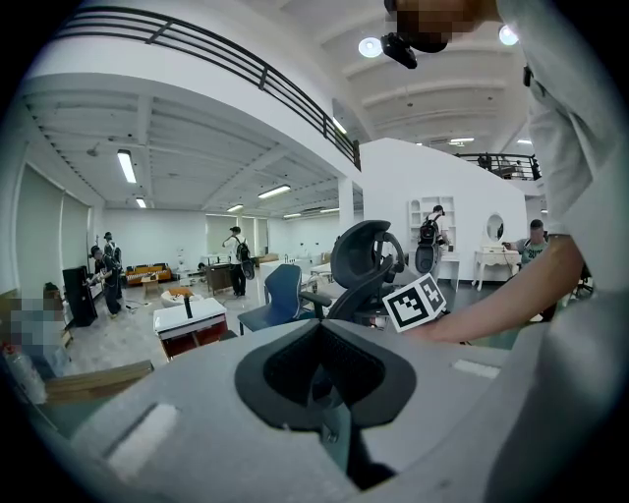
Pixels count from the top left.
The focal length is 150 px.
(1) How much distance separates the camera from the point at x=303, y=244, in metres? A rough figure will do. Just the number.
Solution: 6.69
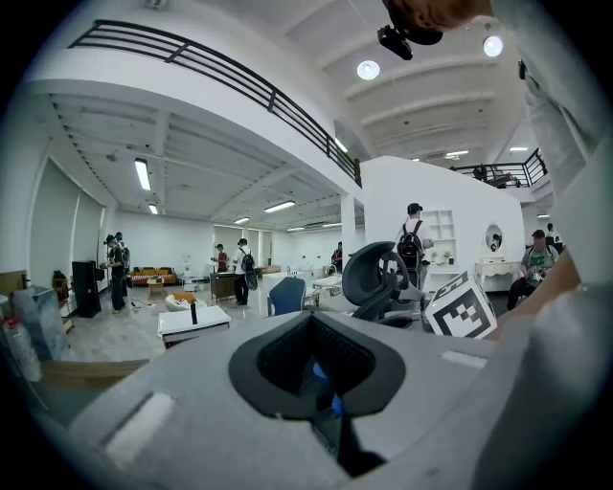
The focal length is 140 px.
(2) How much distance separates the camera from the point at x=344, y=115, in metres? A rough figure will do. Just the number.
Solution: 3.40
